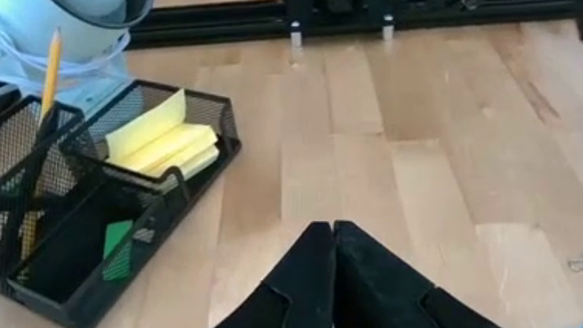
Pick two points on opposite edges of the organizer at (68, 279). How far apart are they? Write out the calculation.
Actual size ~ 10.7 cm
Edge pixels: (45, 143), (163, 240)
Apparent size = sqrt((163 - 45)**2 + (240 - 143)**2) = 153 px
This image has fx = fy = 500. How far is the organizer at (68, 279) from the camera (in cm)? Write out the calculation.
Depth = focal length * actual size / apparent size = 500 * 10.7 / 153 = 35.0 cm
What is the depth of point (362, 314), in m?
0.074
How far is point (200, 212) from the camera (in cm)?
39.7
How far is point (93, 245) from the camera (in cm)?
36.5
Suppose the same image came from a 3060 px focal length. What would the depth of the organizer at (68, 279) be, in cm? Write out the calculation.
Depth = focal length * actual size / apparent size = 3060 * 10.7 / 153 = 214.0 cm
